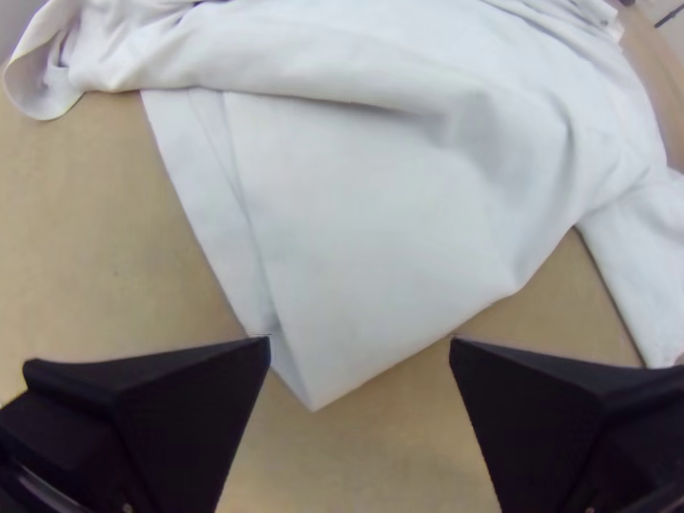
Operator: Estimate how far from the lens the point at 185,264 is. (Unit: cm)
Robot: 15.5
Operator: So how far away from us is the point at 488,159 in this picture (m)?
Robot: 0.169
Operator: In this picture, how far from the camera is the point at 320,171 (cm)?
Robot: 17.1
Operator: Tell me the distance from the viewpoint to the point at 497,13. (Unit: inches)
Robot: 8.0
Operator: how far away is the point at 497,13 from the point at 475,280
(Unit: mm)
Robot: 236
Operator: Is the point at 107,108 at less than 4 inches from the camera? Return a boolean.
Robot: false
